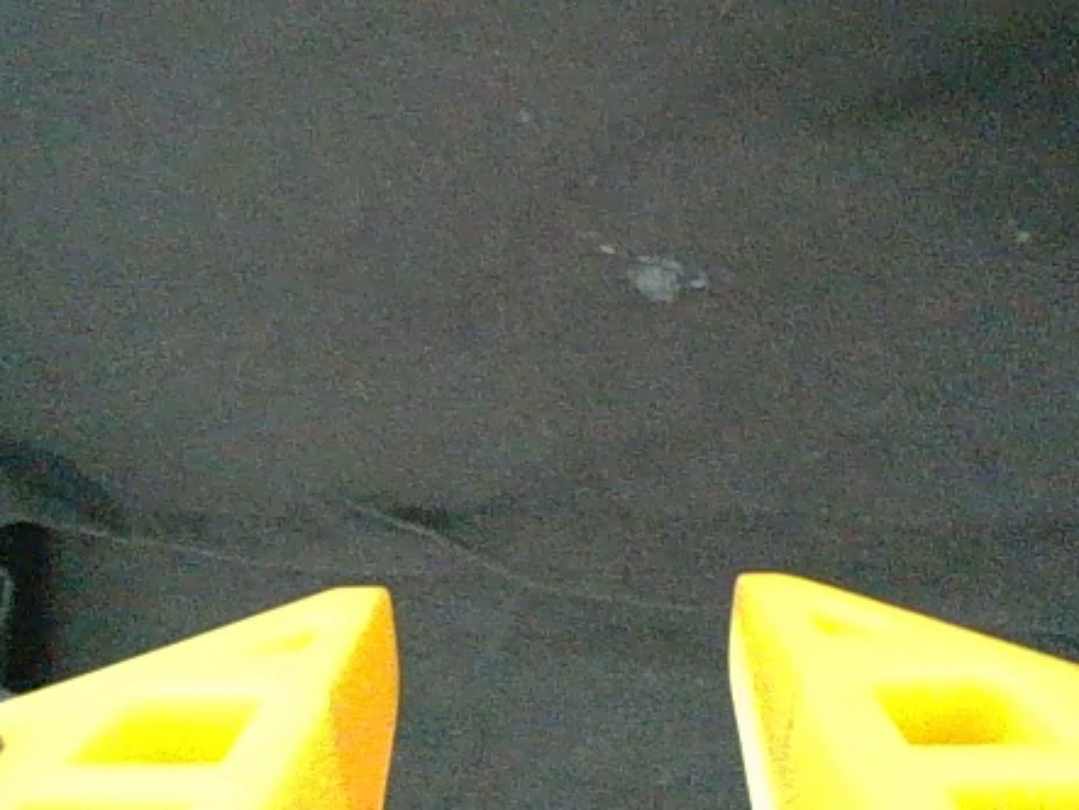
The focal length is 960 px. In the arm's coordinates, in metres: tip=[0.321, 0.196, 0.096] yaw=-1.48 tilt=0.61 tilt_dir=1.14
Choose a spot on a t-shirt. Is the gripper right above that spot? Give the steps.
T-shirt: at (626, 167)
Going straight down, the gripper lands at: (804, 406)
Error right in the picture ≈ -0.032 m
Error up in the picture ≈ 0.040 m
Picture right, in the arm's axes = (cos(yaw), sin(yaw)) = (cos(-1.48), sin(-1.48)) = (0.091, -0.996)
Picture up, in the arm's axes = (-sin(yaw), cos(yaw)) = (0.996, 0.091)
Move = error right × picture right + error up × picture up = -0.032 × (0.091, -0.996) + 0.040 × (0.996, 0.091) = (0.037, 0.036) m
Goal = tip + move = (0.321, 0.196) + (0.037, 0.036) = (0.358, 0.232) m
Distance to move = √(0.037² + 0.036²) = 0.052 m
Lined up (within 0.02 m)? 0.052 ≥ 0.02, so no
